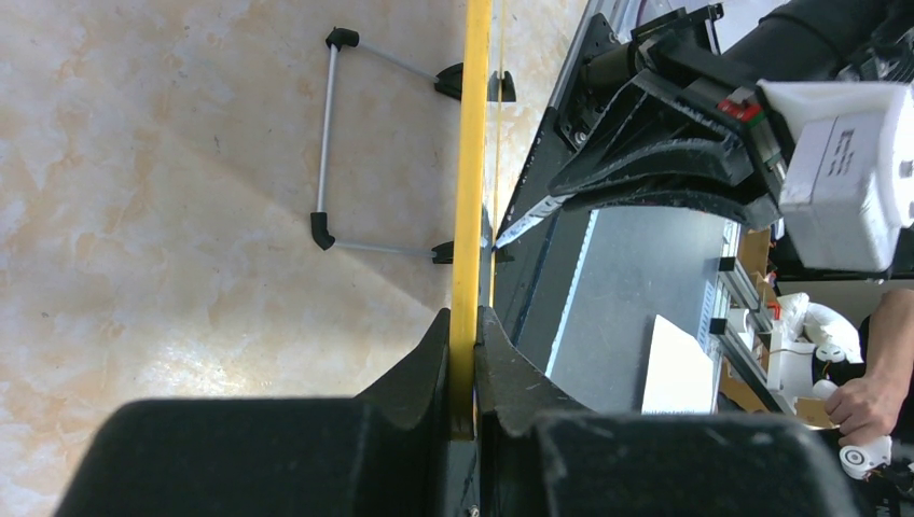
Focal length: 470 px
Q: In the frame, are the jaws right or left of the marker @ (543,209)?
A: Left.
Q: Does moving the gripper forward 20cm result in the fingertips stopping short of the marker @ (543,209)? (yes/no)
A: No.
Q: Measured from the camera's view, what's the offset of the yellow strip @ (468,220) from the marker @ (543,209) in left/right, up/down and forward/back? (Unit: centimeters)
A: 5.0cm left, 2.2cm down and 18.4cm back.
